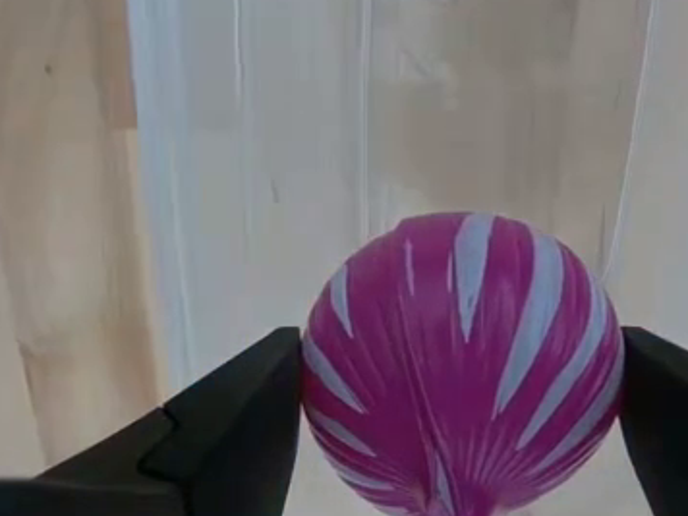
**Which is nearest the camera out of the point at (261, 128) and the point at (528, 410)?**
the point at (528, 410)

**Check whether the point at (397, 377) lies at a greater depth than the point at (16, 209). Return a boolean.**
false

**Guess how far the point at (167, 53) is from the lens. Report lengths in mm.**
190 mm

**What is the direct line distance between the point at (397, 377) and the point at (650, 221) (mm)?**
126 mm

